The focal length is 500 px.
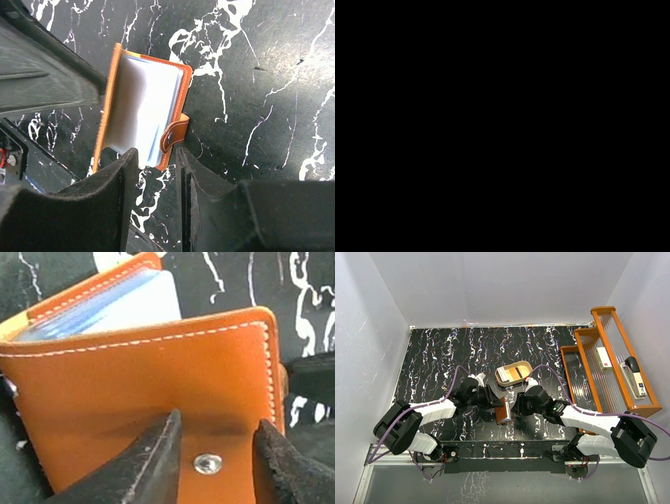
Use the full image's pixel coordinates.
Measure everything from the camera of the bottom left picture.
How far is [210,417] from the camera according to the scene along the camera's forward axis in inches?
5.90

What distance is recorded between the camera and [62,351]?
0.14 meters

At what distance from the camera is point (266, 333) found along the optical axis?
5.28 inches

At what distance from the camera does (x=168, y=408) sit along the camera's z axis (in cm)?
14.9

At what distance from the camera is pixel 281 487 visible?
8.9 cm

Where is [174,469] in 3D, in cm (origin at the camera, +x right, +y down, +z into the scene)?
(0.2, 2.4, 13.2)

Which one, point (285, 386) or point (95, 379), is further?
point (285, 386)

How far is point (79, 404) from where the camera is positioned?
0.15 m

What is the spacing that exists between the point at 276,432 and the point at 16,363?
7.6 centimetres

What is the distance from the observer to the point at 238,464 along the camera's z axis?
0.16 meters

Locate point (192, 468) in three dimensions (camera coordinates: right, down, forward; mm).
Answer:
(8, 29, 161)

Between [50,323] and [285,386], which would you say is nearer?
[50,323]

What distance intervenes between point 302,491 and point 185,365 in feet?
0.20

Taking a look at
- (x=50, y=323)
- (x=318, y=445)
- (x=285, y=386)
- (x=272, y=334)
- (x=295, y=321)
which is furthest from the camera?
(x=295, y=321)

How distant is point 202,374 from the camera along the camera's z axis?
0.14 metres

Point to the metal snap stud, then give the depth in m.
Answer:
[207,462], 0.159 m

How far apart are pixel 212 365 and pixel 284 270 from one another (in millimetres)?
151
